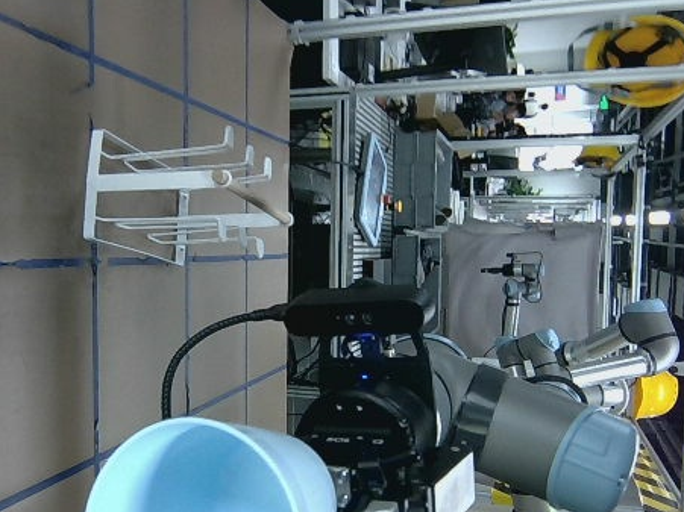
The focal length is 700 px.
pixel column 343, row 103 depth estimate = 80 inches
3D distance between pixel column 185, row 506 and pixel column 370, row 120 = 79 inches
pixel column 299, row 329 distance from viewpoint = 17 inches
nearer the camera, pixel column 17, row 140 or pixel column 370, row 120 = pixel column 17, row 140
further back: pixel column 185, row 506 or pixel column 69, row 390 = pixel column 69, row 390
